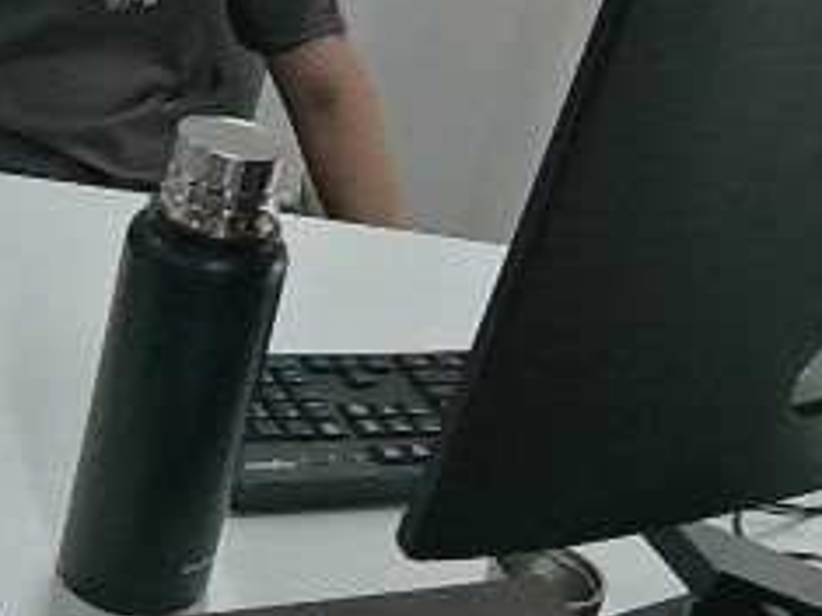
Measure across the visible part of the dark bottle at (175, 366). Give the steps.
Actual size ≈ 6.7 cm
Opposite edges: (101, 348), (254, 385)
Size in pixels = √((254 - 101)² + (385 - 348)²) = 157 px
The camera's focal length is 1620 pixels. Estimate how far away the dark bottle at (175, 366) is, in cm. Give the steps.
Depth = focal length × actual size / size in pixels = 1620 × 6.7 / 157 = 69.1 cm
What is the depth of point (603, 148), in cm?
52.9
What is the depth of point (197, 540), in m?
0.734
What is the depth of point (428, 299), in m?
1.141
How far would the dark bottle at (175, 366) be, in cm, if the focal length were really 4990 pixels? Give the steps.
Depth = focal length × actual size / size in pixels = 4990 × 6.7 / 157 = 212.9 cm
